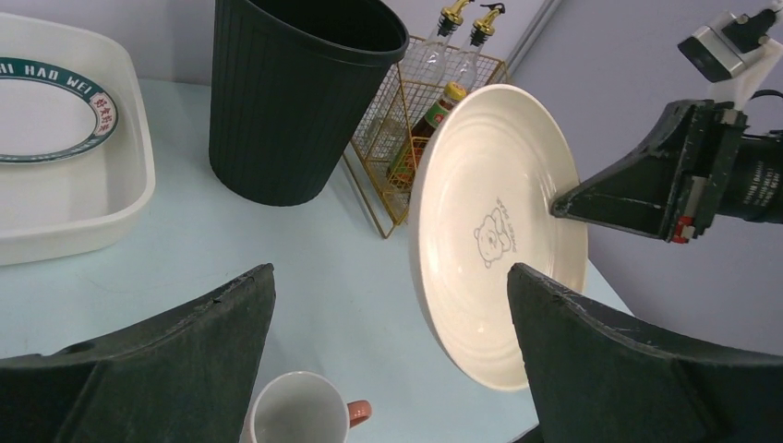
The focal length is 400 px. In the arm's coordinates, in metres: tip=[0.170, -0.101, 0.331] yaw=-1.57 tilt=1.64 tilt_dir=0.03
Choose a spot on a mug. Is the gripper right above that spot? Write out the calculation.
Mug: pixel (300, 413)
Spot straight below the gripper: below the image
Offset right in the image ≈ 0.029 m
Offset up in the image ≈ 0.041 m
Image right, in the arm's axes = (cos(yaw), sin(yaw)) = (cos(-1.57), sin(-1.57)) = (0.001, -1.000)
Image up, in the arm's axes = (-sin(yaw), cos(yaw)) = (1.000, 0.001)
Move = offset right × image right + offset up × image up = 0.029 × (0.001, -1.000) + 0.041 × (1.000, 0.001) = (0.041, -0.029) m
New position = tip + move = (0.170, -0.101) + (0.041, -0.029) = (0.211, -0.130) m
Distance to move = √(0.041² + (-0.029)²) = 0.050 m
Lined up (within 0.02 m)? 0.050 ≥ 0.02, so no
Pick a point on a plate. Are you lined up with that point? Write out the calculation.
Plate: pixel (496, 168)
Spot straight below the gripper: below the image
Offset right in the image ≈ 0.091 m
Offset up in the image ≈ 0.135 m
Image right, in the arm's axes = (cos(yaw), sin(yaw)) = (cos(-1.57), sin(-1.57)) = (0.001, -1.000)
Image up, in the arm's axes = (-sin(yaw), cos(yaw)) = (1.000, 0.001)
Move = offset right × image right + offset up × image up = 0.091 × (0.001, -1.000) + 0.135 × (1.000, 0.001) = (0.135, -0.091) m
New position = tip + move = (0.170, -0.101) + (0.135, -0.091) = (0.305, -0.192) m
Distance to move = √(0.135² + (-0.091)²) = 0.163 m
Lined up (within 0.02 m)? 0.163 ≥ 0.02, so no
